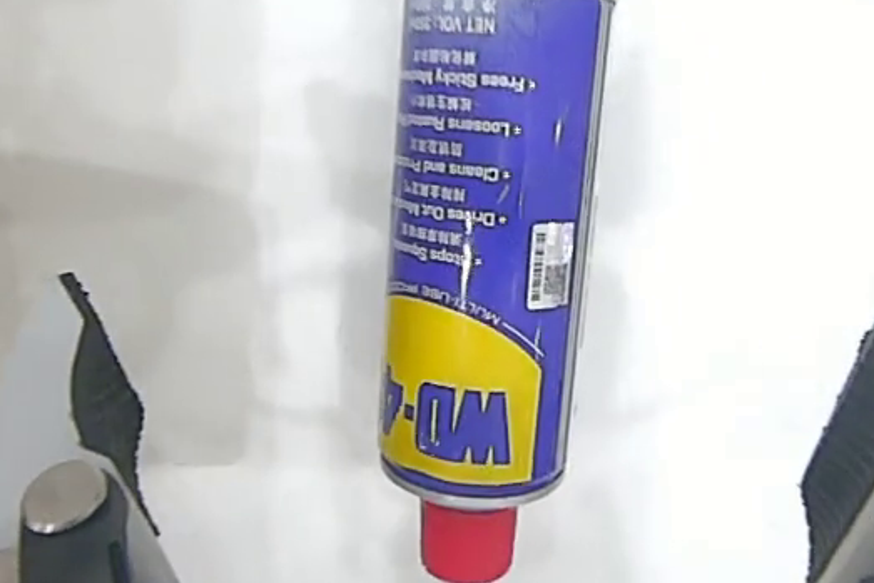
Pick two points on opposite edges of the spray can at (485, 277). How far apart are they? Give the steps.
True size: about 6.0 cm
Edge pixels: (390, 268), (582, 288)
Apparent size = sqrt((582 - 390)^2 + (288 - 268)^2) = 193 px
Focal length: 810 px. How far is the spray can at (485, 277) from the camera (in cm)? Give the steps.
Depth = focal length * true size / apparent size = 810 * 6.0 / 193 = 25.2 cm
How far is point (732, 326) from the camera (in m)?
0.315
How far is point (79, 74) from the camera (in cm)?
29.0
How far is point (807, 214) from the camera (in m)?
0.309
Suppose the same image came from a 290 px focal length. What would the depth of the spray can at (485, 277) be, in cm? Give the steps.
Depth = focal length * true size / apparent size = 290 * 6.0 / 193 = 9.0 cm
